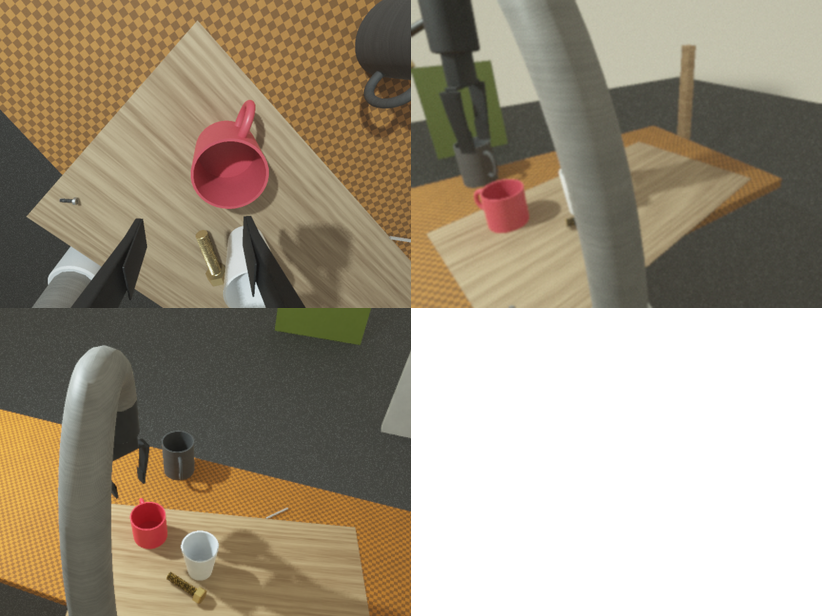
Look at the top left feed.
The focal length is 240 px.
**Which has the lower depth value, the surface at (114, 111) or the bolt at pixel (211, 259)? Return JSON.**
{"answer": "surface at (114, 111)"}

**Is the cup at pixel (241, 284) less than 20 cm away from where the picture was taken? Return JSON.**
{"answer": false}

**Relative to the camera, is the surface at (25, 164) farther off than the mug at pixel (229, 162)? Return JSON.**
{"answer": true}

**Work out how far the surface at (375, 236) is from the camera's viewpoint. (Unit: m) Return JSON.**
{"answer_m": 0.379}

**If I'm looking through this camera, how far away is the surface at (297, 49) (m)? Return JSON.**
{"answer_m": 0.287}

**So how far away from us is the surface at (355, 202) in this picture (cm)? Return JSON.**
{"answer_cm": 35.7}

